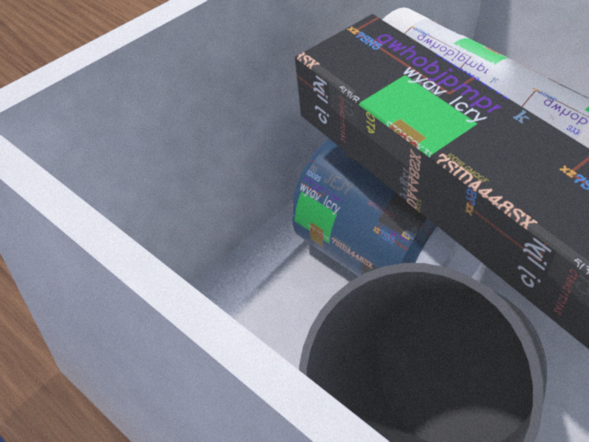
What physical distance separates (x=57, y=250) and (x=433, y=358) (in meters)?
0.188

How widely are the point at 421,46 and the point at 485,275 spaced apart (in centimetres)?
15.7

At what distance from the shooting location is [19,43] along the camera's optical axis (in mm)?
563

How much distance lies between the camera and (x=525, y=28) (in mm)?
498

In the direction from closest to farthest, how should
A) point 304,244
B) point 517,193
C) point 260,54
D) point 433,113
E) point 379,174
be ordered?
point 517,193 < point 433,113 < point 379,174 < point 260,54 < point 304,244

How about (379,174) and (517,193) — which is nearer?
(517,193)

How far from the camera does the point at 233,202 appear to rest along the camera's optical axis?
15.16 inches

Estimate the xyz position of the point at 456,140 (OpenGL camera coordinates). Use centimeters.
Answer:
(6.3, 3.2, -26.5)

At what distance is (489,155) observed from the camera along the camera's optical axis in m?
0.259

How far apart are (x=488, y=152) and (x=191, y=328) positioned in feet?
0.464

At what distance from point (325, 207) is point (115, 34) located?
0.142 meters

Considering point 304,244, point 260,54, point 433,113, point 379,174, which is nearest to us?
point 433,113

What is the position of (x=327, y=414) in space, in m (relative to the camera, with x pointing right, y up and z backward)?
(0.008, -0.046, -0.162)

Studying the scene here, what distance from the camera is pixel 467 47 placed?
341 mm

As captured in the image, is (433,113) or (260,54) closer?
(433,113)

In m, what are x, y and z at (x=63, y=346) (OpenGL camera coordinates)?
(-0.106, -0.058, -0.311)

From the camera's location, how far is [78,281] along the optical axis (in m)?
0.223

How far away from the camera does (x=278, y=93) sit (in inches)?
14.33

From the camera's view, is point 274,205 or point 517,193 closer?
point 517,193

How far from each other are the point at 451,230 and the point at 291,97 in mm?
139

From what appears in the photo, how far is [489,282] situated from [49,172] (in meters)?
0.253

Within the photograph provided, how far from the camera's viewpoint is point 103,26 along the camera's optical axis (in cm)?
58.0

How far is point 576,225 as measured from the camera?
0.235m
